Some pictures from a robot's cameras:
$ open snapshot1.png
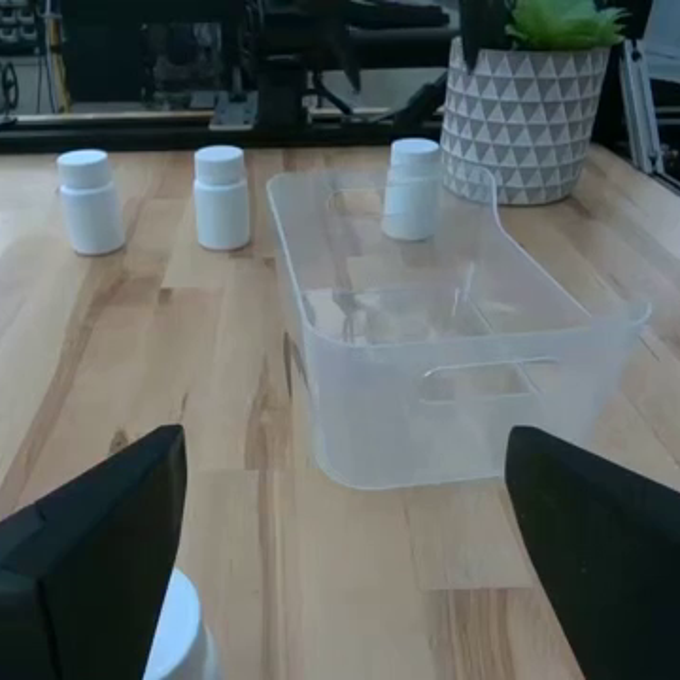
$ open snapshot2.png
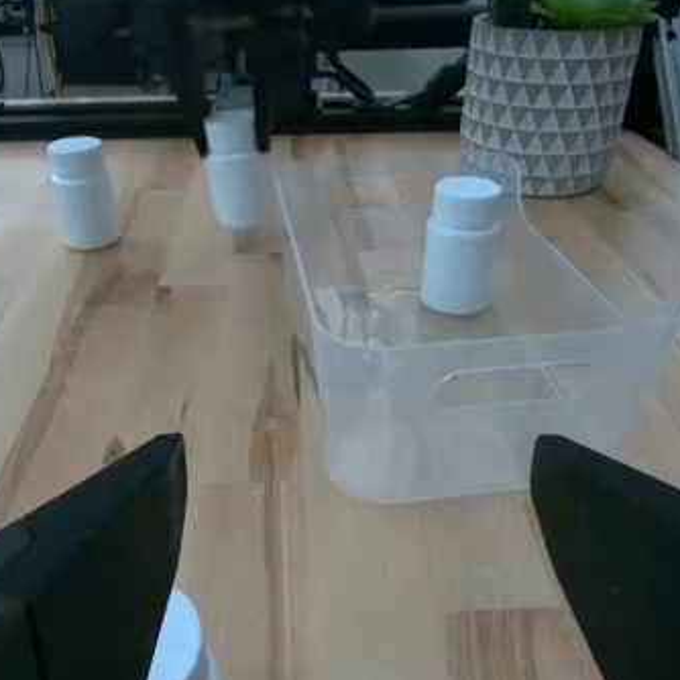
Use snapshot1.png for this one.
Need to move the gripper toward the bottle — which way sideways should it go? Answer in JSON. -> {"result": "left"}
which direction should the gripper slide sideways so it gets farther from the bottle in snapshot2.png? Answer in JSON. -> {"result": "left"}
